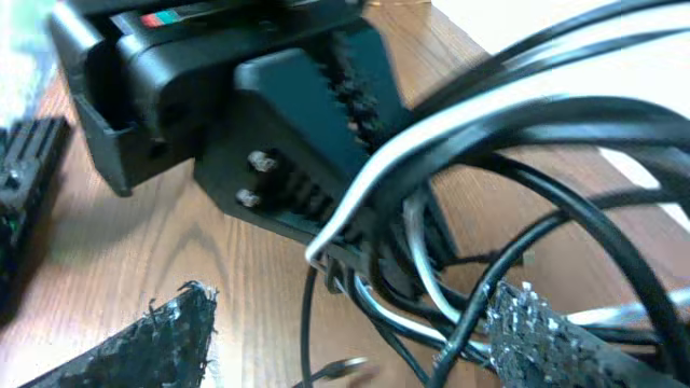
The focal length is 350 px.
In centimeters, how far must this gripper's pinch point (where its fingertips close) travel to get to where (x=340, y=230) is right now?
2.5

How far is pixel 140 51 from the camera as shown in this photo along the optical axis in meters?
0.071

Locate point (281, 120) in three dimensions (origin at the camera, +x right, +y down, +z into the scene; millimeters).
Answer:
(-14, -17, 81)

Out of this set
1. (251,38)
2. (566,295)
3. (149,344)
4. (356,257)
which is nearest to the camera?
(149,344)

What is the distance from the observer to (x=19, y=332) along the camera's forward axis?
1.018ft

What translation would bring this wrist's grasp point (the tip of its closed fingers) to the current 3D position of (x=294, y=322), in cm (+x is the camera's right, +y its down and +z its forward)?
(-4.3, 8.7, 23.0)

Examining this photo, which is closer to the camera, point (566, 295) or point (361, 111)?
point (361, 111)

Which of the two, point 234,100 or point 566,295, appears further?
point 566,295

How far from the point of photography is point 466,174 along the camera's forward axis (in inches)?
18.32

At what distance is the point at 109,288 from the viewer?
341 millimetres

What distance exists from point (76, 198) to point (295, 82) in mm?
450

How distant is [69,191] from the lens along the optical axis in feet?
1.379

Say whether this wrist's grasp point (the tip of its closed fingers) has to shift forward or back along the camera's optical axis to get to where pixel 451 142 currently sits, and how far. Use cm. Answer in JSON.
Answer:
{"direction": "back", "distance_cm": 2.3}

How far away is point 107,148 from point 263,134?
40mm

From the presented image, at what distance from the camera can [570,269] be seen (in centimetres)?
37.3

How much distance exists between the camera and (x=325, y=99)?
89 millimetres

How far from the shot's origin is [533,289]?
354 millimetres

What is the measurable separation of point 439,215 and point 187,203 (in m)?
0.377

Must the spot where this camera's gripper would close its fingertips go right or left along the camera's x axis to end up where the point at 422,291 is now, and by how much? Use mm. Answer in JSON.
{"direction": "right", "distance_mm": 24}

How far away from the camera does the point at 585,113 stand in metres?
0.066

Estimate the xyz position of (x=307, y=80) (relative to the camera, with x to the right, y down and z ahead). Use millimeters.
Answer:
(-8, -28, 87)

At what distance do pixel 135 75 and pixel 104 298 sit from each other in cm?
34.5

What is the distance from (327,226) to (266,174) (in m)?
0.023

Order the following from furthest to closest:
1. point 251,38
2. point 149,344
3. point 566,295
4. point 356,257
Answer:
point 566,295 > point 356,257 > point 251,38 > point 149,344

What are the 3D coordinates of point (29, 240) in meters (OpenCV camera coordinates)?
(-0.333, 0.052, 0.369)

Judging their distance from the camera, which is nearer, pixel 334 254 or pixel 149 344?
pixel 149 344
